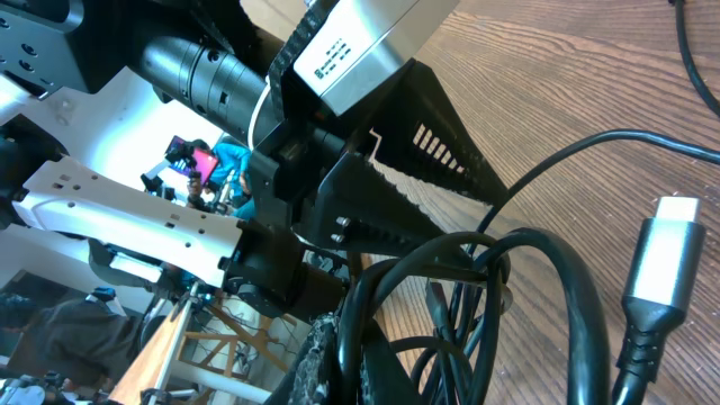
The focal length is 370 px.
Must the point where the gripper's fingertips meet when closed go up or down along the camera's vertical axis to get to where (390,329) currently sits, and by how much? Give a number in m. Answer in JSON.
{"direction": "down", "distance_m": 0.099}

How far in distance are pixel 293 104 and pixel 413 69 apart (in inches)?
2.42

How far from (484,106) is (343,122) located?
1.158 ft

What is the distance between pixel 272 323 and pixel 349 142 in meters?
2.653

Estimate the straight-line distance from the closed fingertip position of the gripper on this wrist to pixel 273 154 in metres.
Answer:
0.080

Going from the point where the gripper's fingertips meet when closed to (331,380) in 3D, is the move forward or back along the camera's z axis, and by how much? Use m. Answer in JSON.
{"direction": "back", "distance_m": 0.032}

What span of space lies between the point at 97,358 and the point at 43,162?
8.170 feet

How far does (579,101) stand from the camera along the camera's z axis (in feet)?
1.074

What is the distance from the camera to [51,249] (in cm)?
357.4

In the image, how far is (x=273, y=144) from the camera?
0.144 meters

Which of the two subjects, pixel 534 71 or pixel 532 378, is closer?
pixel 532 378

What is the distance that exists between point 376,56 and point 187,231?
0.318 metres

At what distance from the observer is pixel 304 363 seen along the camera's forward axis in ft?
0.219

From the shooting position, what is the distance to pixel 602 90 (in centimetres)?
31.3

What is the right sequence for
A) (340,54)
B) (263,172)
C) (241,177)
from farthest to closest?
(241,177) → (263,172) → (340,54)

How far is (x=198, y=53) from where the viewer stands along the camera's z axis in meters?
0.168

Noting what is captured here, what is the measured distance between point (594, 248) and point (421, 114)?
0.554 ft

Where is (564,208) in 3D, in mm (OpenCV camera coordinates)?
(163, 6, 285)

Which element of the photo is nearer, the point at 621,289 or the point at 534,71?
the point at 621,289

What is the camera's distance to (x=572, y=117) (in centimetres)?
32.5

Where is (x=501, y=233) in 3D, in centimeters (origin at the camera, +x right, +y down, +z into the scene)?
(12.9, 2.9, 32.6)

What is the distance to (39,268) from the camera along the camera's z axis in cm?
352.6

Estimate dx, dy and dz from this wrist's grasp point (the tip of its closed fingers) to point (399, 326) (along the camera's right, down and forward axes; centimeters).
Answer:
(4.4, 9.3, 27.6)

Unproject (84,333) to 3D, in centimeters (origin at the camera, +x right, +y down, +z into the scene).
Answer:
(-166.8, 81.4, 221.5)

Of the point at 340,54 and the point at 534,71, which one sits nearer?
the point at 340,54

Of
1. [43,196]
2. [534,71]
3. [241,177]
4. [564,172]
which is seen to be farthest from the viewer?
[241,177]

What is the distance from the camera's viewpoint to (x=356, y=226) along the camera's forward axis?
0.173 m
